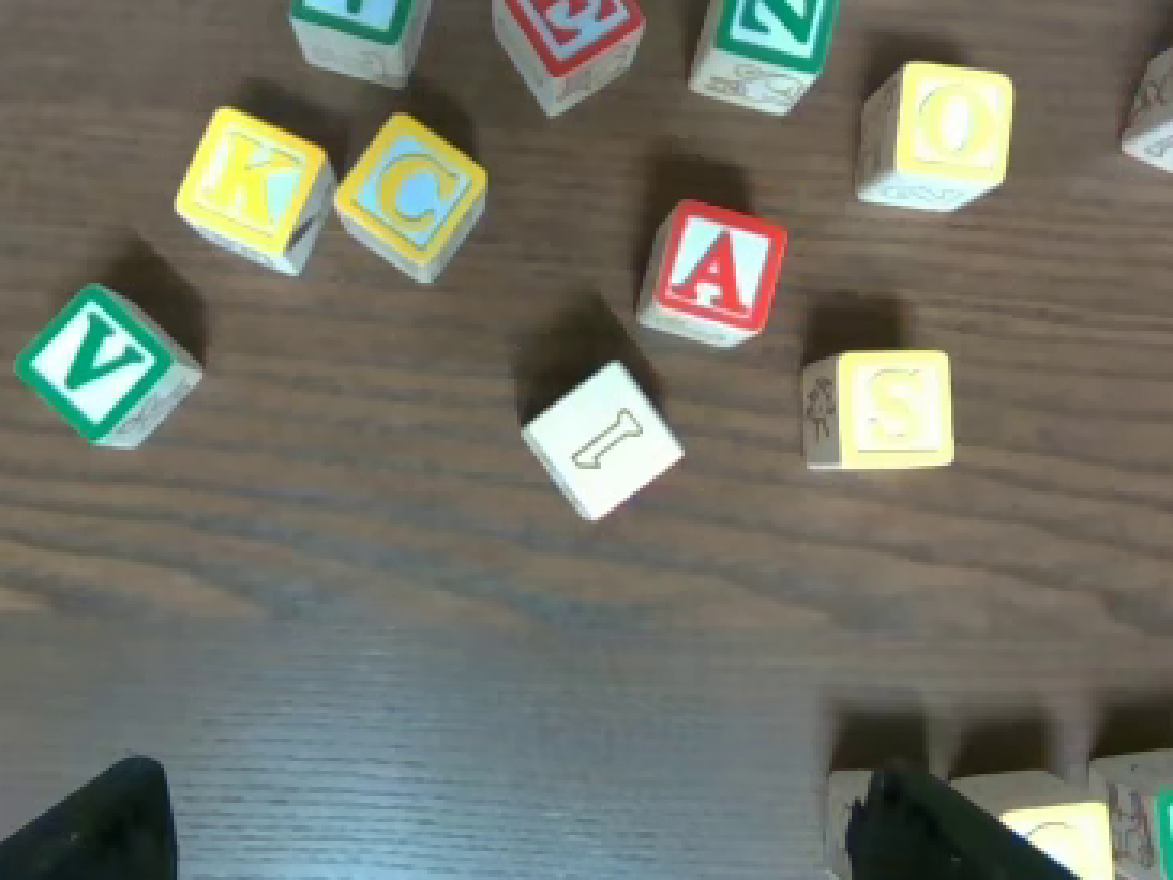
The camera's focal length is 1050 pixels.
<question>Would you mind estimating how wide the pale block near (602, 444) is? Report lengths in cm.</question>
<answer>3.0 centimeters.</answer>
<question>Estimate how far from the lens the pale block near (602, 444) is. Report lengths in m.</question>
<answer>0.265 meters.</answer>
